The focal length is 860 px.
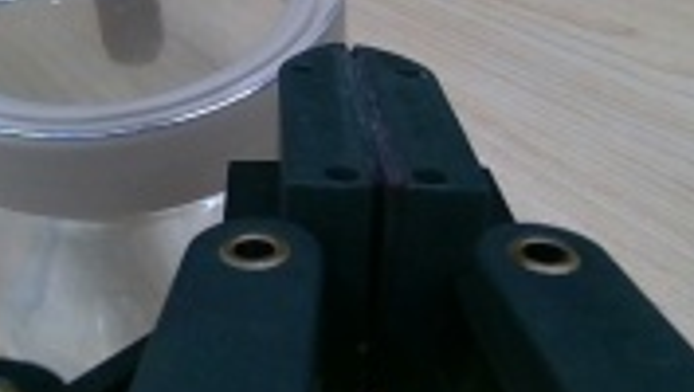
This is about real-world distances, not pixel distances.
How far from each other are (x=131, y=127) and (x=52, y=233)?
0.089 feet

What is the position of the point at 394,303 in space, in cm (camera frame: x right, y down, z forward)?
(0.4, 1.0, 8.2)

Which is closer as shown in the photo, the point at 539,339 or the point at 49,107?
the point at 539,339

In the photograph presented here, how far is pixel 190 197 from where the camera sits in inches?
4.70

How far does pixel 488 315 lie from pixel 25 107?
0.249ft

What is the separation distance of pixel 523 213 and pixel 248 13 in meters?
0.12

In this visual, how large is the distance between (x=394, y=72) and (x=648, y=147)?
0.16 meters

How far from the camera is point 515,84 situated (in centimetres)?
26.3

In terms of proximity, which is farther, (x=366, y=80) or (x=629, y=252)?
(x=629, y=252)

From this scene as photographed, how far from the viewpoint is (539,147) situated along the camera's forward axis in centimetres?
24.5

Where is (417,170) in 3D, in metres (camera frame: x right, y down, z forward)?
(0.006, -0.003, 0.082)

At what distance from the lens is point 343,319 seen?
0.08m

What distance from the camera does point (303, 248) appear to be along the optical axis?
0.244 ft

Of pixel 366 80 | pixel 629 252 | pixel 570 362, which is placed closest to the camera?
pixel 570 362

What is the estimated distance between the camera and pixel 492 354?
7.1 cm

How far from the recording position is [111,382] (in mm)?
69

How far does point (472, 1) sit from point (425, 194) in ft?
0.74

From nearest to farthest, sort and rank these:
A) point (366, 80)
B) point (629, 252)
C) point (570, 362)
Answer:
point (570, 362), point (366, 80), point (629, 252)

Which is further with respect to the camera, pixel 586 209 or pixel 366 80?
pixel 586 209

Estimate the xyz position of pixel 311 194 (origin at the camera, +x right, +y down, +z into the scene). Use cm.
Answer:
(-0.3, 0.0, 8.0)

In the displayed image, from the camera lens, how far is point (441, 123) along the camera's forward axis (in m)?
0.09

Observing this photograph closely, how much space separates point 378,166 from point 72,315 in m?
0.08

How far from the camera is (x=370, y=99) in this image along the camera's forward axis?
0.10 metres
